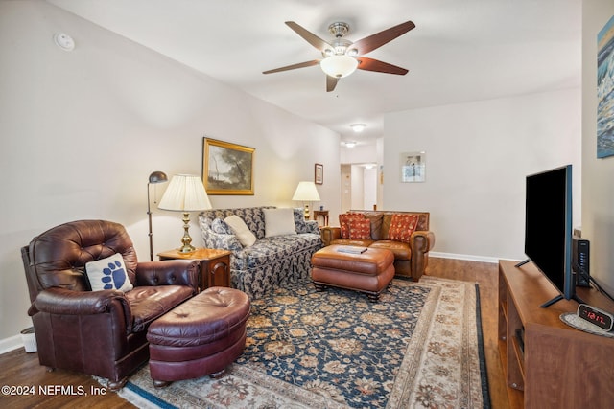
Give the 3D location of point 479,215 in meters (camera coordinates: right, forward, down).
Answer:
(2.87, 4.71, 0.19)

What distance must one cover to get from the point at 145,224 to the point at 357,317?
7.65ft

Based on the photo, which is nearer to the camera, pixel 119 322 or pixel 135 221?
pixel 119 322

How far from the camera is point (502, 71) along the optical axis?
349 cm

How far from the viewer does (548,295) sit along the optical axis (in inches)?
56.1

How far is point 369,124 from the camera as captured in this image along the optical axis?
6.15 metres

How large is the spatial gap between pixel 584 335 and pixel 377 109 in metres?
4.64

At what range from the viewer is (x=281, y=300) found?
301cm

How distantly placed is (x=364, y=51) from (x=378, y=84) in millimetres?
1596

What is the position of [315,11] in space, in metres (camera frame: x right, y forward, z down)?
(0.07, 2.32, -1.58)

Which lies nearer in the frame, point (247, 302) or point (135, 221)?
point (247, 302)

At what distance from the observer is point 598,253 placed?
1.65 meters

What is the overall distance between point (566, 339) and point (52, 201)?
3.27m

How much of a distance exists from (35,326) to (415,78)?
438 cm

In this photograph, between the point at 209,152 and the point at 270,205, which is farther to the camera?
the point at 270,205

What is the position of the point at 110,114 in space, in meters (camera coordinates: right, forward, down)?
(-1.83, 2.64, -0.84)

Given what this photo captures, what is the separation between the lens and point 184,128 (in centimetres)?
338

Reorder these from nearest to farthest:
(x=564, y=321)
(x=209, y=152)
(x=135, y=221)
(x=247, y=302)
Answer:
(x=564, y=321), (x=247, y=302), (x=135, y=221), (x=209, y=152)

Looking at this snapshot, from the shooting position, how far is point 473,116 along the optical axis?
472cm

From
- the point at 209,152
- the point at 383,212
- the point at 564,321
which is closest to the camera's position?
the point at 564,321

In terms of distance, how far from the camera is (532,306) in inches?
50.6

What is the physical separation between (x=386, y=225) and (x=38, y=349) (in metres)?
3.82

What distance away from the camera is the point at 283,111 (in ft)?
16.8
